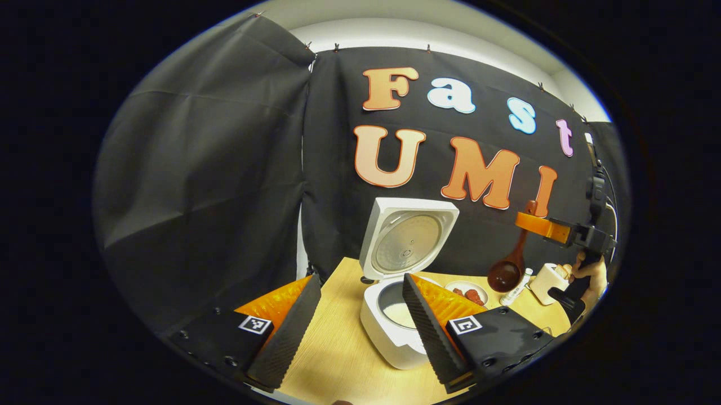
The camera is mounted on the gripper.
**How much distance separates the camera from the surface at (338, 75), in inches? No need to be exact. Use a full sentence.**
In camera coordinates, the surface at (338, 75) has a depth of 31 in.

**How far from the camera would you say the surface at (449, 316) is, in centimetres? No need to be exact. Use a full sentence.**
The range from the camera to the surface at (449, 316) is 8 cm.

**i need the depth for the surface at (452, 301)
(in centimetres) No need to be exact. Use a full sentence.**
Along the camera's viewing axis, the surface at (452, 301) is 9 cm out.

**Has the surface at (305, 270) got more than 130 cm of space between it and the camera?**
nope

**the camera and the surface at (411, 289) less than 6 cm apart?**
nope

